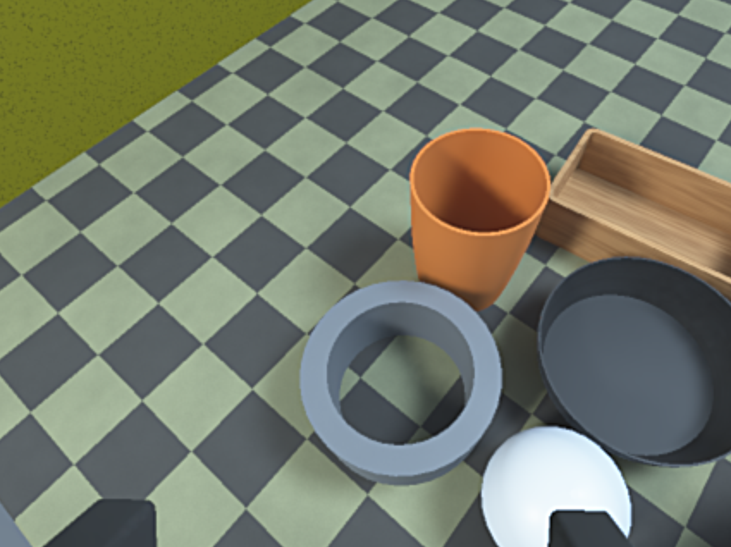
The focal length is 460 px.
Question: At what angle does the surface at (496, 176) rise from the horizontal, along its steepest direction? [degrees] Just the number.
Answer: 88

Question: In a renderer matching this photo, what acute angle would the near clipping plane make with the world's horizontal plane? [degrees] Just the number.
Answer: 30

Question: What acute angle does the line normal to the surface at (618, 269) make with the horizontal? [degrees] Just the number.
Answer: 12

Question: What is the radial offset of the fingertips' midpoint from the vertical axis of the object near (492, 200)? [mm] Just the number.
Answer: 167

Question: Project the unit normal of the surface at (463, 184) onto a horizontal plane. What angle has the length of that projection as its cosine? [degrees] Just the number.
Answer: 2

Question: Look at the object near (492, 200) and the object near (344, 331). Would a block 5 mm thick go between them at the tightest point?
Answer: Yep

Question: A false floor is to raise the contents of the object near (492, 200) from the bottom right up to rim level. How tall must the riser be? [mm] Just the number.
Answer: 88

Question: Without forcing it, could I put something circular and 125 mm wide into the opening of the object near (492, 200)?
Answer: Nope

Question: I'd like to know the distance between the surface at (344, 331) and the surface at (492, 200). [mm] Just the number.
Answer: 124

